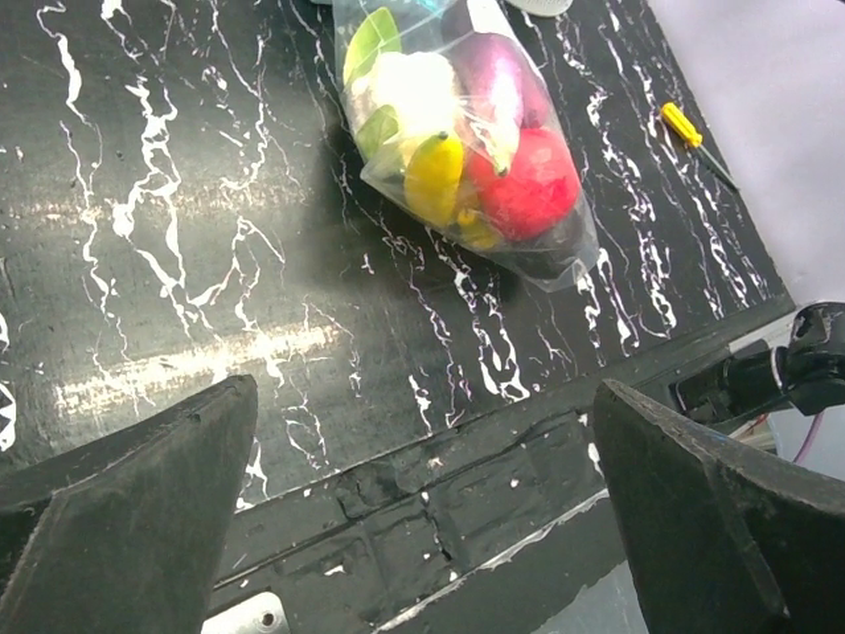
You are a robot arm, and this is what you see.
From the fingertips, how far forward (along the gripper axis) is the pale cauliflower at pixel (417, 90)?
261 mm
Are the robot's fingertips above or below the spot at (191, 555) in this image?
above
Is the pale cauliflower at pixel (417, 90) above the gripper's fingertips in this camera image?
yes
